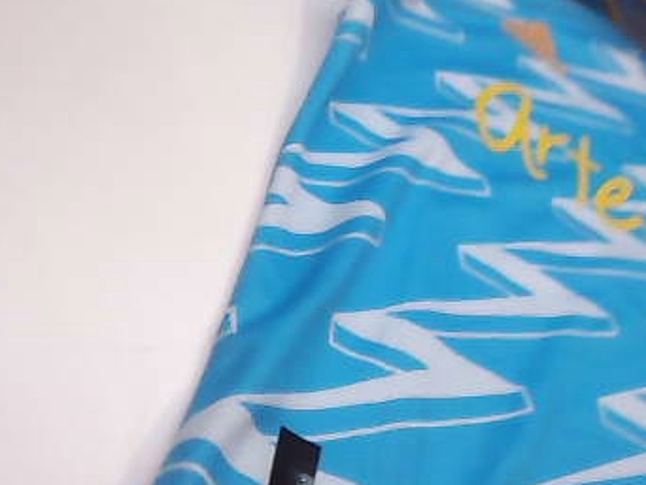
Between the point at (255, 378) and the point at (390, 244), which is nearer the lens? The point at (255, 378)
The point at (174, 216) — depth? 12.0 inches
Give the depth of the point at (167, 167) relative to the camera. 12.4 inches
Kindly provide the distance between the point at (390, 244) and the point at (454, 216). 1.9 inches
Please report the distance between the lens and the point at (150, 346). 10.5 inches
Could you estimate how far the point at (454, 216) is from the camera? 15.0 inches
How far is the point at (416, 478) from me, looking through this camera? 11.3 inches
